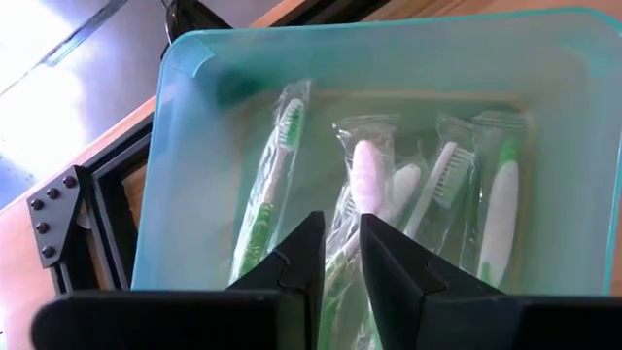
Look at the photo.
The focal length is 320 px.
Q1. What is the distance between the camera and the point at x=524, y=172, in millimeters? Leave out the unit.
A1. 158

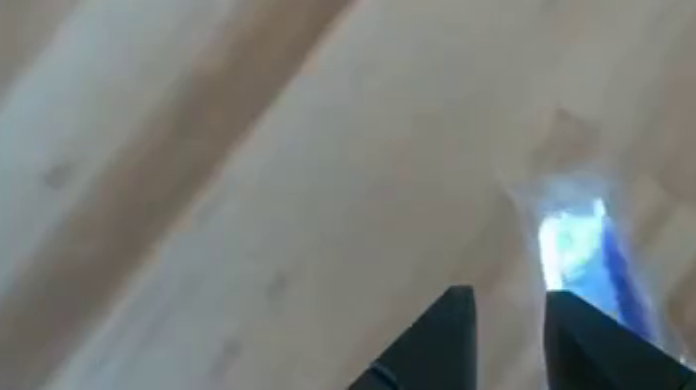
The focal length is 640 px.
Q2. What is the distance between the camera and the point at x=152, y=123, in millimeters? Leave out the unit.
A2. 140

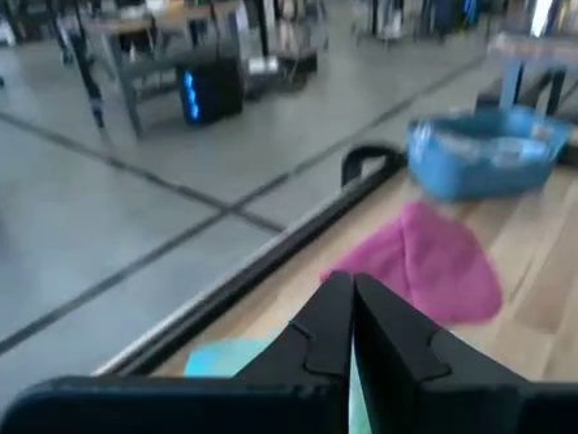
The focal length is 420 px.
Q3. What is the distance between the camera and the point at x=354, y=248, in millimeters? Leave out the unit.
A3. 478

